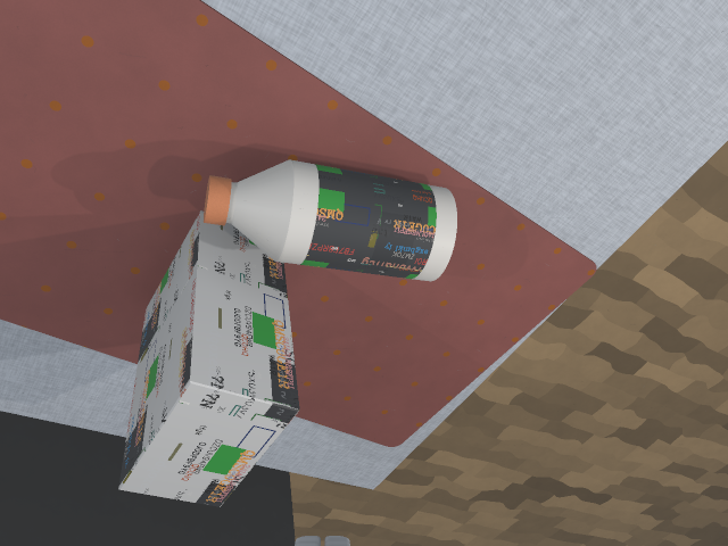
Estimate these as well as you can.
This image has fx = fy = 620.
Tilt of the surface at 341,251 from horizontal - 5 deg
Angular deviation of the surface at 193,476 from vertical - 90 deg
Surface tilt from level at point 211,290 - 90 deg
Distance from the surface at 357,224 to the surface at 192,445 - 6 in
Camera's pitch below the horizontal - 49 deg
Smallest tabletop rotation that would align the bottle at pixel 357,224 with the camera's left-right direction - 17 deg
